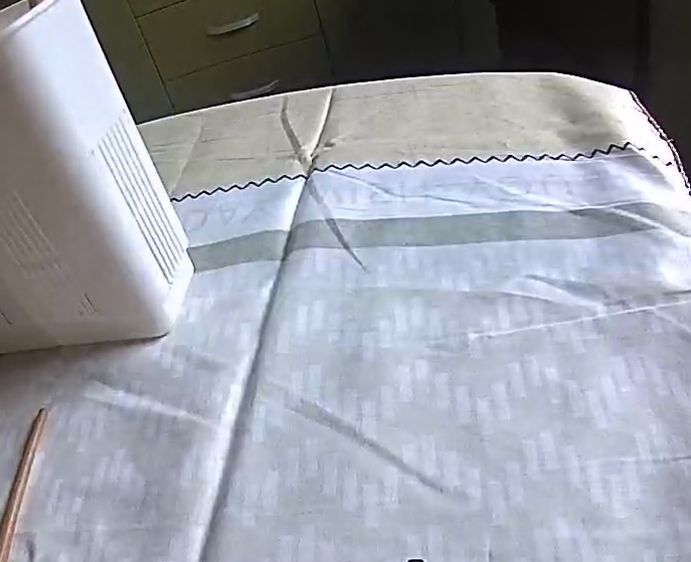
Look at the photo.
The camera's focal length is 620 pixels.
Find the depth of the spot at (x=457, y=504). approximately 19cm
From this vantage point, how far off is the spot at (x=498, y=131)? approximately 35cm
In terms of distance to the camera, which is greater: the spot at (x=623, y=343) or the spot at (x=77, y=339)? the spot at (x=77, y=339)
